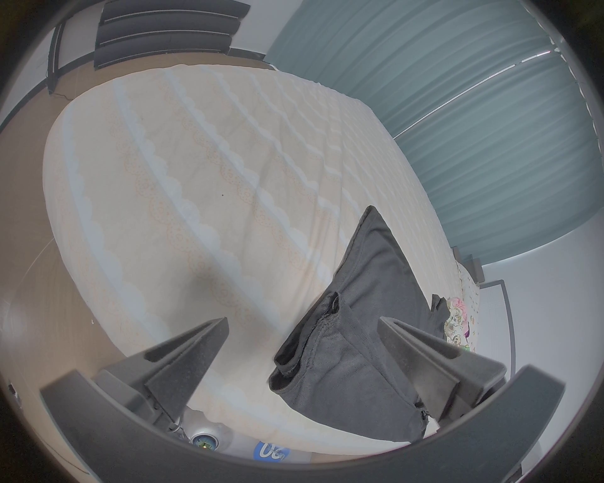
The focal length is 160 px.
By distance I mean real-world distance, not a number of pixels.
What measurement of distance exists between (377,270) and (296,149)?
0.235 m

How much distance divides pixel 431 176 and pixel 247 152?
1.654 meters

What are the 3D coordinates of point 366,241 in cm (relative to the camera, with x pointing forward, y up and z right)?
(25.7, 0.1, 10.7)

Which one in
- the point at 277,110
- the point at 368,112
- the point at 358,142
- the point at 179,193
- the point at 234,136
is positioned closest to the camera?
the point at 179,193

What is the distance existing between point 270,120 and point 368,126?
0.607m

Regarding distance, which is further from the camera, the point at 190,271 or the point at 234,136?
the point at 234,136

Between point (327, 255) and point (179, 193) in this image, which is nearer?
point (179, 193)

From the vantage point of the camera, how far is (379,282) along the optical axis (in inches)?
9.73

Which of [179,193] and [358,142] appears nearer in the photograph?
[179,193]

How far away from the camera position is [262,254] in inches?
6.03

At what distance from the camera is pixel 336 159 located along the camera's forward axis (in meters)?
0.295

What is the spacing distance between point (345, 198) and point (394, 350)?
0.239 meters

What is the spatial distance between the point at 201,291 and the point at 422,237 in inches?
26.64

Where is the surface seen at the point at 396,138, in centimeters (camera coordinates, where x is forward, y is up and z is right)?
(115.3, 90.1, 83.7)

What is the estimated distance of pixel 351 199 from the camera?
279 millimetres

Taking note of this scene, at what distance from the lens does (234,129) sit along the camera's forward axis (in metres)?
0.179

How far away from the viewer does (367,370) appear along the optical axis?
0.168 metres

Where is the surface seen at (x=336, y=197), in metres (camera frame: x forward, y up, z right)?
(0.249, 0.069, 0.056)

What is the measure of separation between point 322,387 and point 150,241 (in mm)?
206

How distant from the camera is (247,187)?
0.540 feet

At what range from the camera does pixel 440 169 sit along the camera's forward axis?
1.082 meters

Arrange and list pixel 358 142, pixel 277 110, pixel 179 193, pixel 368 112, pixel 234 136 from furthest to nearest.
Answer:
pixel 368 112, pixel 358 142, pixel 277 110, pixel 234 136, pixel 179 193

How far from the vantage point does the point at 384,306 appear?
0.237m
